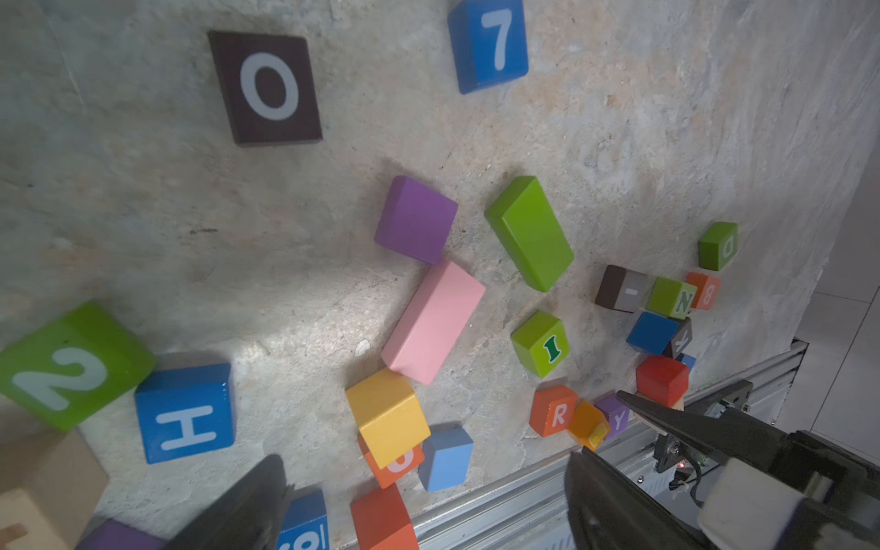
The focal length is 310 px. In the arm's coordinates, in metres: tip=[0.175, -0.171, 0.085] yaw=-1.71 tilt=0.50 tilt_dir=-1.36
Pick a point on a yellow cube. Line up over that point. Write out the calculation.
Yellow cube: pixel (383, 402)
Spot straight below the gripper: (361, 353)
Offset right in the picture: about 0.004 m
Offset up in the picture: about -0.014 m
Picture right, in the arm's axes = (cos(yaw), sin(yaw)) = (cos(-1.71), sin(-1.71)) = (-0.139, -0.990)
Picture up, in the arm's axes = (-sin(yaw), cos(yaw)) = (0.990, -0.139)
Move = offset right * picture right + offset up * picture up = 0.004 * (-0.139, -0.990) + (-0.014) * (0.990, -0.139) = (-0.014, -0.002) m
Goal = tip + move = (0.175, -0.171) + (-0.014, -0.002) = (0.161, -0.173) m
Distance to move = sqrt((-0.014)^2 + (-0.002)^2) = 0.014 m
Lined up before the move (within 0.02 m)? 0.014 < 0.02, so yes
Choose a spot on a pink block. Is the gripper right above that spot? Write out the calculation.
Pink block: pixel (447, 296)
Spot straight below the gripper: (361, 353)
Offset right in the picture: about 0.042 m
Offset up in the picture: about 0.027 m
Picture right, in the arm's axes = (cos(yaw), sin(yaw)) = (cos(-1.71), sin(-1.71)) = (-0.139, -0.990)
Picture up, in the arm's axes = (-sin(yaw), cos(yaw)) = (0.990, -0.139)
Move = offset right * picture right + offset up * picture up = 0.042 * (-0.139, -0.990) + 0.027 * (0.990, -0.139) = (0.021, -0.045) m
Goal = tip + move = (0.175, -0.171) + (0.021, -0.045) = (0.196, -0.216) m
Distance to move = sqrt(0.021^2 + (-0.045)^2) = 0.050 m
Lined up (within 0.02 m)? 0.050 >= 0.02, so no
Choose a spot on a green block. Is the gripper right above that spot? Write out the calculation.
Green block: pixel (520, 216)
Spot straight below the gripper: (361, 353)
Offset right in the picture: about 0.084 m
Offset up in the picture: about 0.062 m
Picture right, in the arm's axes = (cos(yaw), sin(yaw)) = (cos(-1.71), sin(-1.71)) = (-0.139, -0.990)
Picture up, in the arm's axes = (-sin(yaw), cos(yaw)) = (0.990, -0.139)
Move = offset right * picture right + offset up * picture up = 0.084 * (-0.139, -0.990) + 0.062 * (0.990, -0.139) = (0.050, -0.092) m
Goal = tip + move = (0.175, -0.171) + (0.050, -0.092) = (0.225, -0.263) m
Distance to move = sqrt(0.050^2 + (-0.092)^2) = 0.105 m
Lined up (within 0.02 m)? 0.105 >= 0.02, so no
